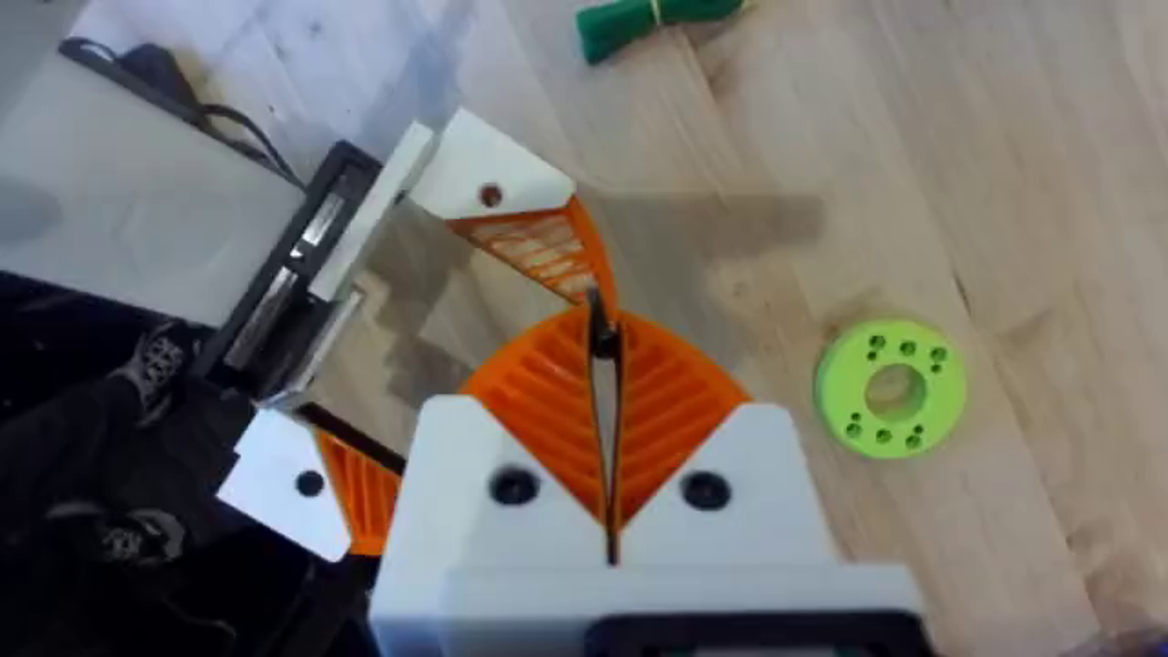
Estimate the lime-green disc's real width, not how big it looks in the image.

0.091 m

